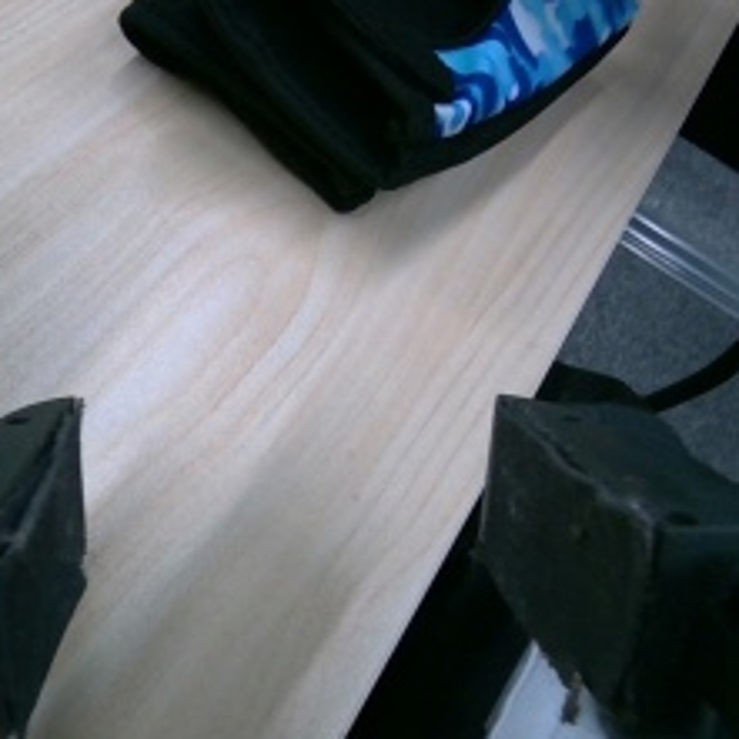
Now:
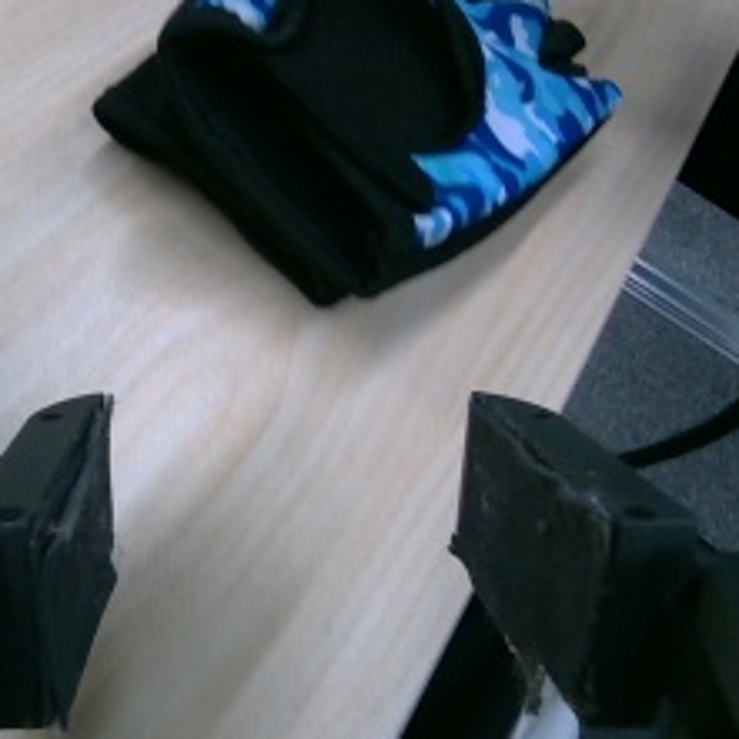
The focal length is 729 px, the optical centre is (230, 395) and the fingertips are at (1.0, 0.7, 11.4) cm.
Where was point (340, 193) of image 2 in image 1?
[361, 93]
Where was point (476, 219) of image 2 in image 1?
[493, 110]
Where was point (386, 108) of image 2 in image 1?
[406, 2]
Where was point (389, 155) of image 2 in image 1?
[410, 45]
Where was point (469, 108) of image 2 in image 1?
out of view
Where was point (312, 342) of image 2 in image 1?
[337, 238]
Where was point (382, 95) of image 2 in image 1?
[400, 0]
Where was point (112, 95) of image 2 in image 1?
[139, 5]
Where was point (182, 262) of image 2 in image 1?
[208, 166]
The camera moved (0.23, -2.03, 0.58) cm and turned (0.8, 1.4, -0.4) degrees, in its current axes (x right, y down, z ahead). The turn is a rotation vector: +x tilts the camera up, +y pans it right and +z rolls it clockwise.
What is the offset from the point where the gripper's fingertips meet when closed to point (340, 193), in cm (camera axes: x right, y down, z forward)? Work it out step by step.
Same point in image 1: (361, 93)
Lens distortion: small
With the camera's turn undone = (361, 93) rotated by (-0.8, -1.4, 0.4) degrees = (344, 107)
Disparity in y = 107 - 193 = -86 px
Pixels from centre = 107 - 395 = -288 px
Depth = (focal length * move down - pixels from centre * move ahead) / disparity = (729 * (-2.03) - (-288) * 0.58) / (-86) = (-1479.87 - (-167.04)) / (-86) = -1312.83 / (-86) = 15.3 cm
Right of the camera = (x - centre x) * depth / focal length = (340 - 230) * 15.3 / 729 = 2.3 cm
Down from the camera = (y - centre y) * depth / focal length = (193 - 395) * 15.3 / 729 = -4.2 cm
Offset = (right, down, depth) - fingertips = (2.3, -4.2, 15.3) - (1.0, 0.7, 11.4) = (1.3, -4.9, 3.9) cm
Is that point where the fingertips would close? no
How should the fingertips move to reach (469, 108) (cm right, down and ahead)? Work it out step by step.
Same point in image 1: out of view, so can't triangulate
Estimated depth ≈ 16.8 cm
Right of the camera = (x - centre x) * depth / focal length = (469 - 230) * 16.8 / 729 = 5.5 cm
Down from the camera = (y - centre y) * depth / focal length = (108 - 395) * 16.8 / 729 = -6.6 cm
Offset = (right, down, depth) - fingertips = (5.5, -6.6, 16.8) - (1.0, 0.7, 11.4) = (4.5, -7.3, 5.4) cm
Is that point where the fingertips would close? no
